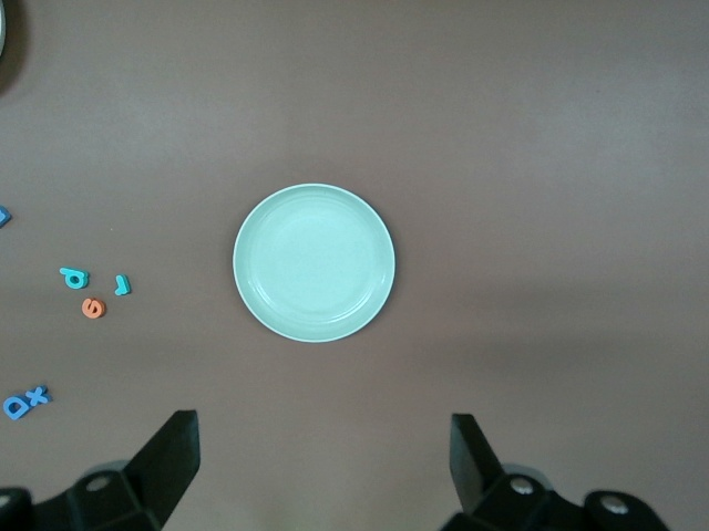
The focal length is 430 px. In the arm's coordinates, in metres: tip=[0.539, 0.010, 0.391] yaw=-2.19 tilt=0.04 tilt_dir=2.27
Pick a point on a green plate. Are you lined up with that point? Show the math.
Green plate: at (314, 249)
Going straight down, the gripper lands at: (348, 267)
Offset right in the picture ≈ -0.045 m
Offset up in the picture ≈ 0.023 m
Picture right, in the arm's axes = (cos(yaw), sin(yaw)) = (cos(-2.19), sin(-2.19)) = (-0.580, -0.814)
Picture up, in the arm's axes = (-sin(yaw), cos(yaw)) = (0.814, -0.580)
Move = offset right × picture right + offset up × picture up = -0.045 × (-0.580, -0.814) + 0.023 × (0.814, -0.580) = (0.045, 0.023) m
Goal = tip + move = (0.539, 0.010) + (0.045, 0.023) = (0.584, 0.033) m
Distance to move = √(0.045² + 0.023²) = 0.051 m
Lined up (within 0.02 m)? 0.051 ≥ 0.02, so no
